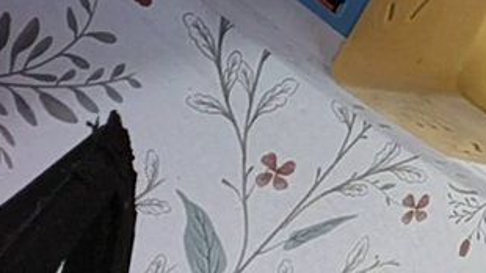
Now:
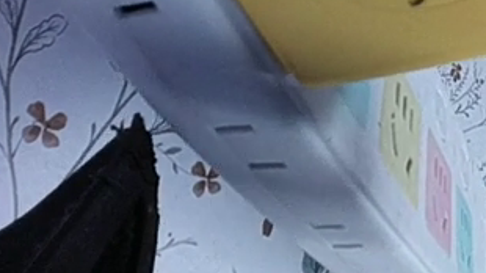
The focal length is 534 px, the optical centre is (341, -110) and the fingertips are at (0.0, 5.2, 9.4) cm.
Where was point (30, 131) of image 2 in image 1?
[263, 177]
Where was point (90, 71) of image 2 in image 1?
[317, 122]
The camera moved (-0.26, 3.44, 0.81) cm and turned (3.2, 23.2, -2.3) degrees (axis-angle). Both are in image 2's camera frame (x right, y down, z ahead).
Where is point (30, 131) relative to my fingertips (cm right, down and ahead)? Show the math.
Same point in image 1: (263, 177)
Lens distortion: significant, but it mostly cancels in the depth
With the camera's turn undone = (263, 177) rotated by (-3.2, -23.2, 2.3) degrees = (-10, 261)
Disparity in y = 261 - 131 = 130 px
Pixels from centre = 261 - (-110) = 371 px
Depth = (focal length * move down - pixels from centre * move ahead) / disparity = (534 * 3.44 - 371 * 0.81) / 130 = (1836.96 - 300.51) / 130 = 1536.45 / 130 = 11.8 cm
Right of the camera ≈ -8.4 cm
Down from the camera ≈ 6.5 cm
Offset = (right, down, depth) - fingertips = (-8.4, 6.5, 11.8) - (0.0, 5.2, 9.4) = (-8.4, 1.3, 2.4) cm
Between the fingers? no
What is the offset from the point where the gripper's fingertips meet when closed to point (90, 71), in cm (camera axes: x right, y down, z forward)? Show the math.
Same point in image 1: (317, 122)
Lens distortion: significant, but it mostly cancels in the depth
With the camera's turn undone = (317, 122) rotated by (-3.2, -23.2, 2.3) degrees = (67, 182)
Disparity in y = 182 - 71 = 111 px
Pixels from centre = 182 - (-110) = 292 px
Depth = (focal length * move down - pixels from centre * move ahead) / disparity = (534 * 3.44 - 292 * 0.81) / 111 = (1836.96 - 236.52) / 111 = 1600.44 / 111 = 14.4 cm
Right of the camera ≈ -7.7 cm
Down from the camera ≈ 5.5 cm
Offset = (right, down, depth) - fingertips = (-7.7, 5.5, 14.4) - (0.0, 5.2, 9.4) = (-7.7, 0.3, 5.0) cm
Between the fingers? no
